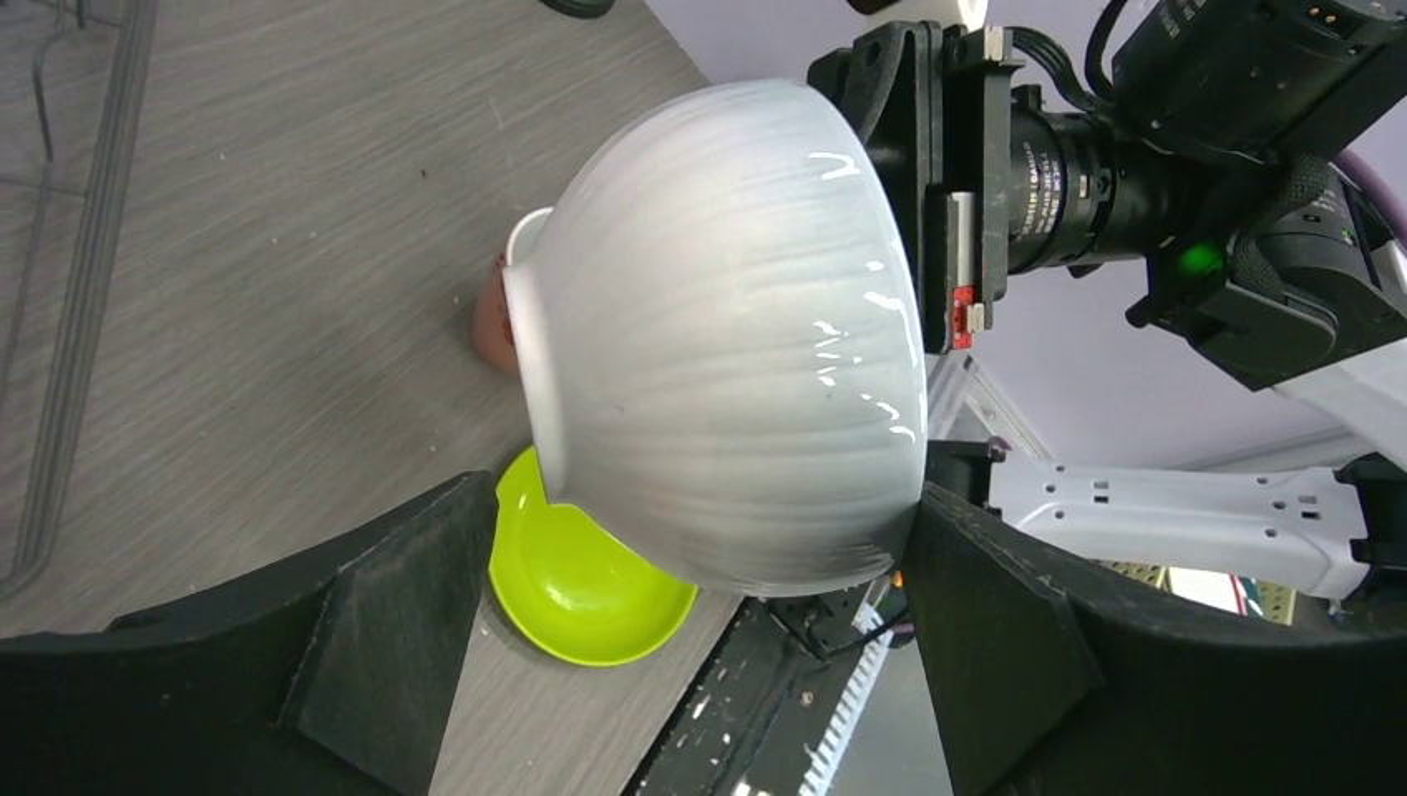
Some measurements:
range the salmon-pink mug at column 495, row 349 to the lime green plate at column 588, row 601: 0.169 m.
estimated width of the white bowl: 0.072 m.
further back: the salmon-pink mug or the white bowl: The salmon-pink mug.
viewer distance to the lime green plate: 0.453 m.
